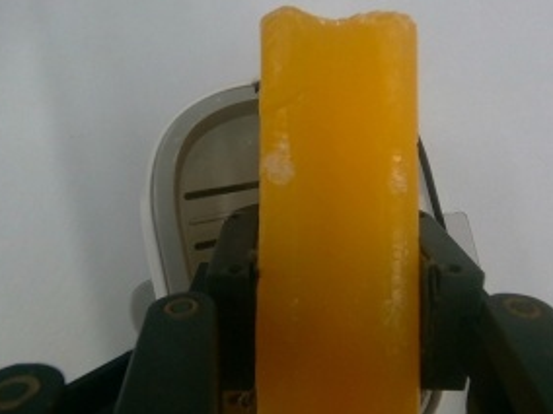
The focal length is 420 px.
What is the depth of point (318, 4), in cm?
18.3
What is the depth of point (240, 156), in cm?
13.6
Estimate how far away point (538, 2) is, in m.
0.185
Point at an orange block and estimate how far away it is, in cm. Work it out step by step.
Position in the image: (335, 224)
Edge pixels: (259, 228), (419, 228)
Span in pixels = 419 − 259 = 160 px
True span ≈ 2.9 cm
Distance from the camera = focal length × true span ÷ span in pixels = 420 × 2.9 ÷ 160 = 7.6 cm
